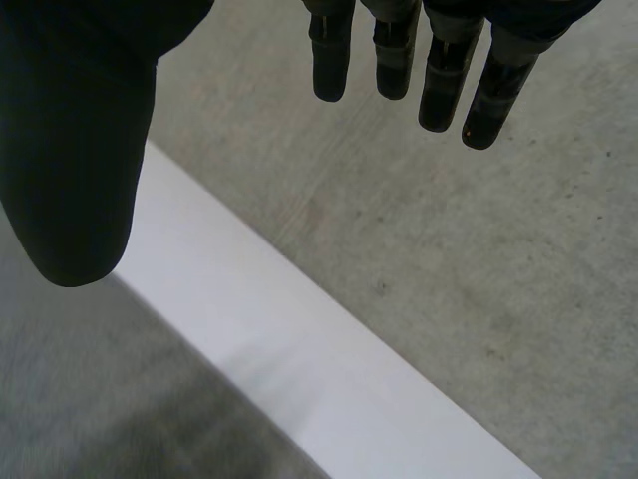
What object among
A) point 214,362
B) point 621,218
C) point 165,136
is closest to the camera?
point 214,362

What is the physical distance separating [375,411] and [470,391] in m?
0.20

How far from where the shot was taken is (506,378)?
2.077 feet

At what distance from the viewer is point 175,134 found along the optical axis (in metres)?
0.82

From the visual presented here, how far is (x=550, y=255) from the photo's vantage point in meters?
0.60

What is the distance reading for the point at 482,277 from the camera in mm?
634

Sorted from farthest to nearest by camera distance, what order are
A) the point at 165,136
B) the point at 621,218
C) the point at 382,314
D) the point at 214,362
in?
the point at 165,136 > the point at 382,314 > the point at 621,218 > the point at 214,362

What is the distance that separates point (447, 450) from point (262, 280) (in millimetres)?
365

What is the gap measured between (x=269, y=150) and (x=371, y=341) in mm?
397

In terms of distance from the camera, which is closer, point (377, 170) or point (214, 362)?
point (214, 362)

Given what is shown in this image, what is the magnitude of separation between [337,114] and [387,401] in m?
0.48

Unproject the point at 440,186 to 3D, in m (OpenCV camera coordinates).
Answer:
(0.205, -0.083, 0.647)

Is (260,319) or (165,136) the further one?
(165,136)

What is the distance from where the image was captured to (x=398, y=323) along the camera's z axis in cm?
68.7

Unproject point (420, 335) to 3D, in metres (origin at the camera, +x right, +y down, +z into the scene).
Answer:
(0.180, 0.171, 0.675)

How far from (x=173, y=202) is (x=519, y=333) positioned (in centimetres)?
61.4

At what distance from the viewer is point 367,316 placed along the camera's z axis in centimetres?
70.3

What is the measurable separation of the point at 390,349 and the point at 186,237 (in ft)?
1.29

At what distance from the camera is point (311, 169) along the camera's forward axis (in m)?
0.72

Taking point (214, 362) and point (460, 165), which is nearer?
point (214, 362)

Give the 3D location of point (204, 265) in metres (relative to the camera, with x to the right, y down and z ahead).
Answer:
(-0.162, 0.044, 0.577)

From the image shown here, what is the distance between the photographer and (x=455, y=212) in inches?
25.26

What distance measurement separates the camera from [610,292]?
22.64 inches
